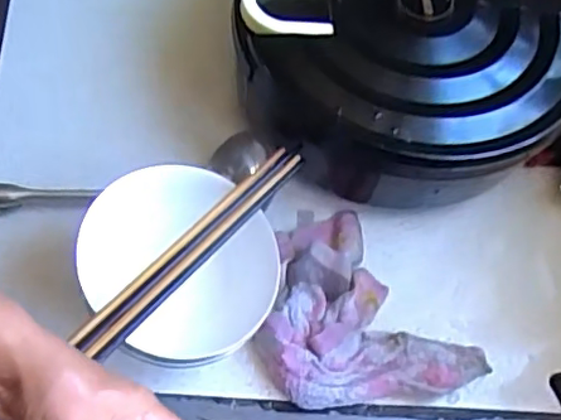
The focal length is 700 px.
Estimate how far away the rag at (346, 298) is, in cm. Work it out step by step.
Edges: (256, 351), (484, 353)
Actual size ≈ 18.3 cm
Size in pixels = √((484 - 256)² + (353 - 351)²) = 228 px
Distance = focal length × actual size / size in pixels = 700 × 18.3 / 228 = 56.2 cm
